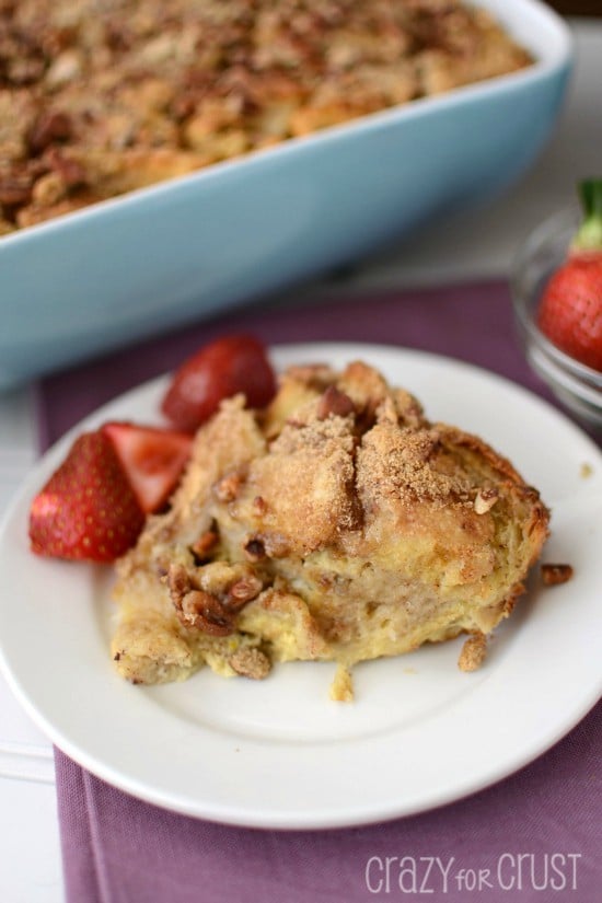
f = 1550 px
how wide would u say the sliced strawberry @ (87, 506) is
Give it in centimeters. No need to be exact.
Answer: 3 cm
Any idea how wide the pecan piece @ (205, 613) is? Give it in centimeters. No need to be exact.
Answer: 1 cm
